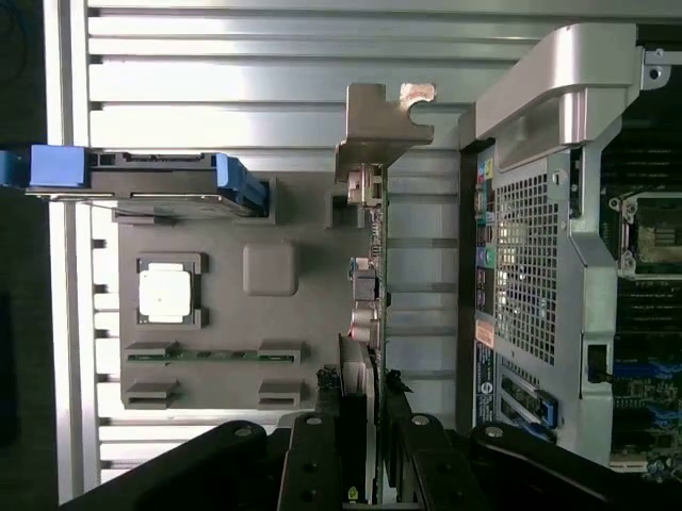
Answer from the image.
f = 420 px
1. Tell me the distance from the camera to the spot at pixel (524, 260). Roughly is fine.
Approximately 272 millimeters.
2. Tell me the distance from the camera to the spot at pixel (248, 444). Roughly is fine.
Approximately 95 millimeters.
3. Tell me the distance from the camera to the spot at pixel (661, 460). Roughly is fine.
Approximately 367 millimeters.
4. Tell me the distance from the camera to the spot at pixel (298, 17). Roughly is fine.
Approximately 363 millimeters.
